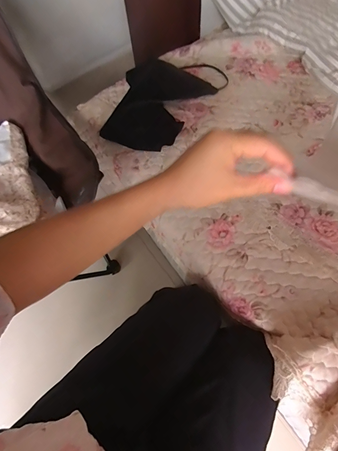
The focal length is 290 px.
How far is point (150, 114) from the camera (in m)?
0.611
